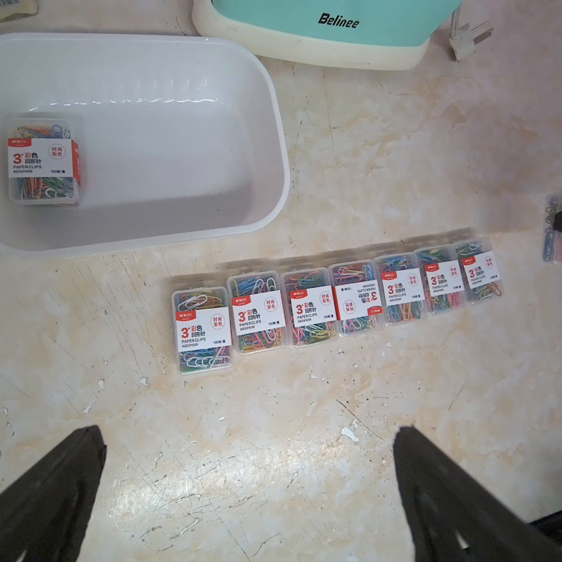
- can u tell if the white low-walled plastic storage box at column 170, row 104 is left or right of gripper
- left
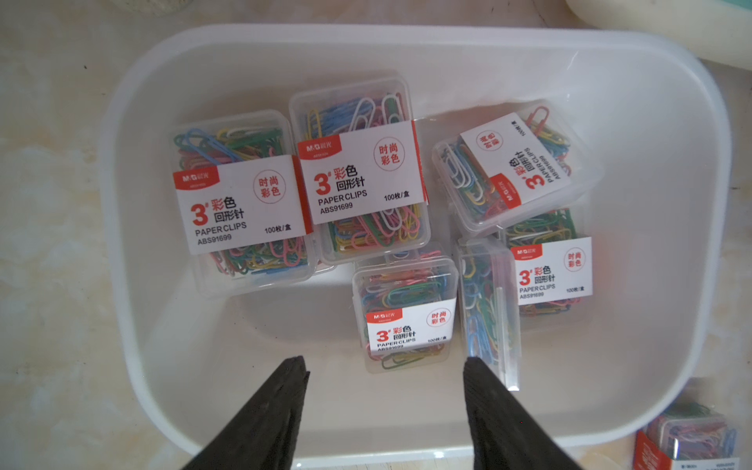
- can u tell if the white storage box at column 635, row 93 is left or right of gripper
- right
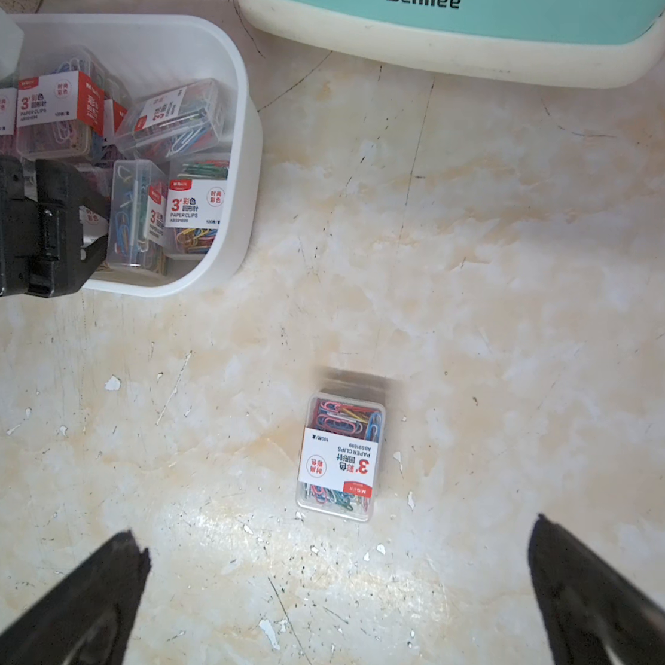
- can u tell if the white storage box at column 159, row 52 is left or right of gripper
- left
